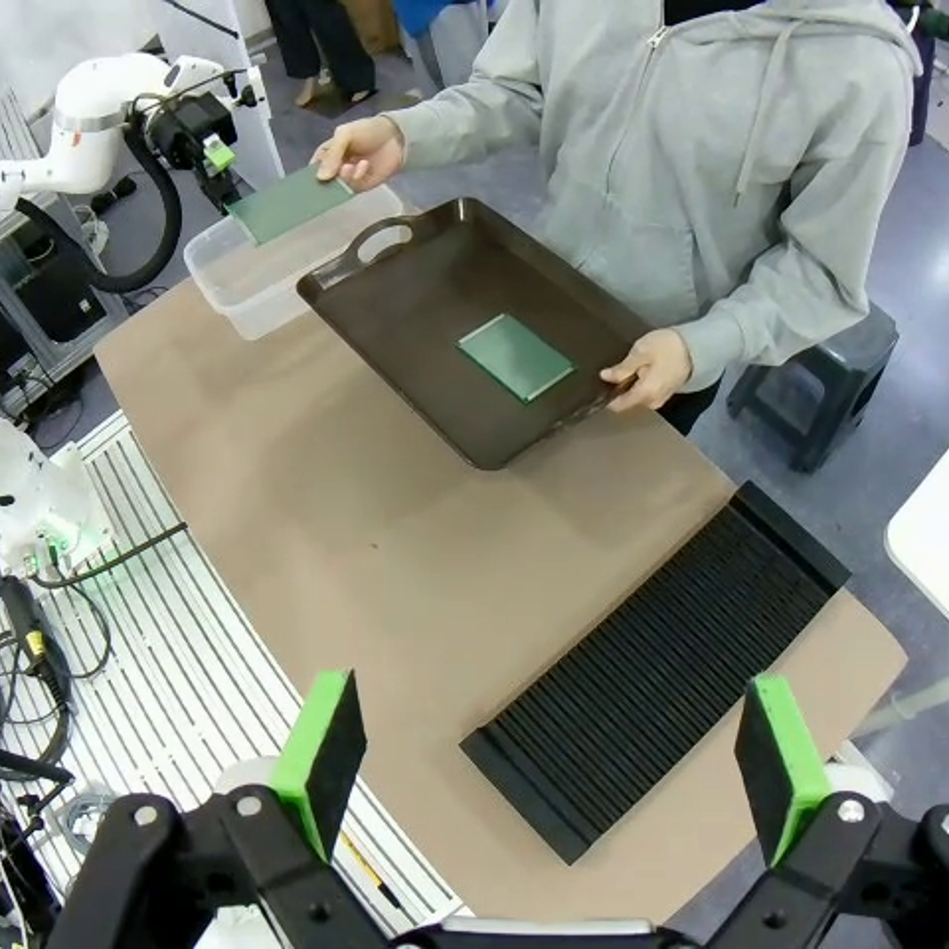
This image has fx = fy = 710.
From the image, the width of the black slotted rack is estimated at 17.8 cm.
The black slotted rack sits 79.1 cm from the camera.
